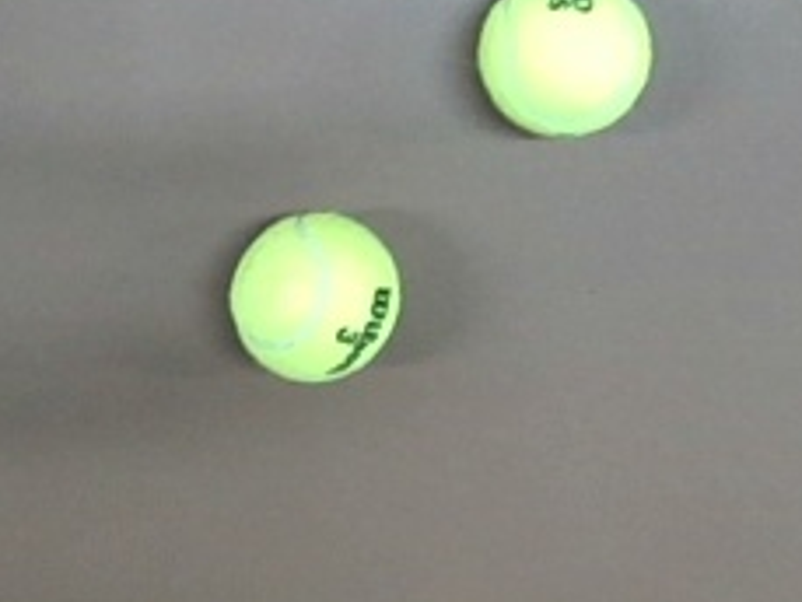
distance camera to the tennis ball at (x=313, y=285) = 523 mm
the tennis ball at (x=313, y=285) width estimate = 66 mm
